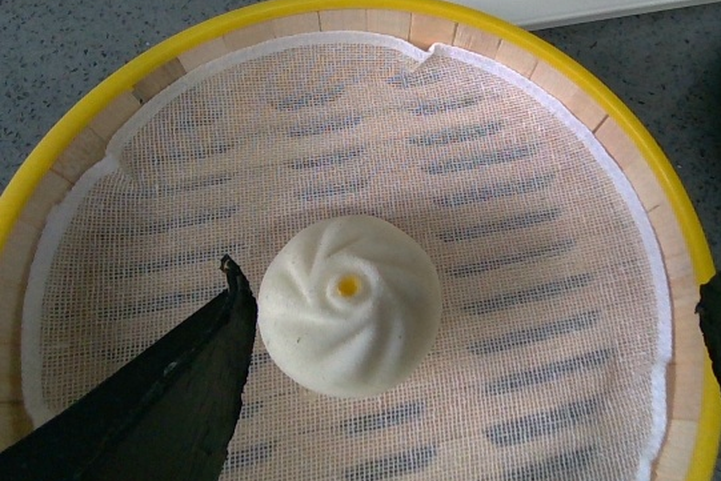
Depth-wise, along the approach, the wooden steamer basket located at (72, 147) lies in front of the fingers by 0.072 m.
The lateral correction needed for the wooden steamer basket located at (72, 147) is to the left.
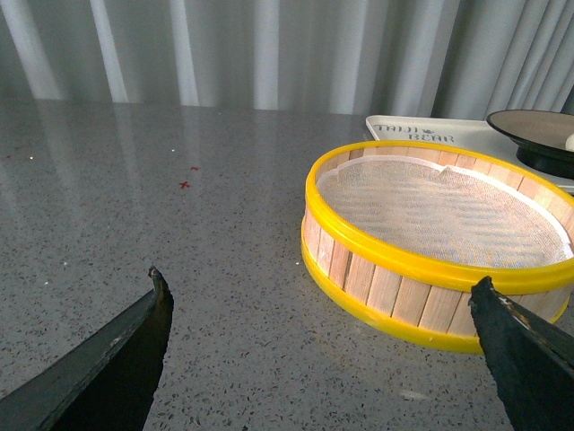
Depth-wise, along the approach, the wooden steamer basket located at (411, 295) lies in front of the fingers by 0.090 m.
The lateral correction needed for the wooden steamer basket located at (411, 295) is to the right.
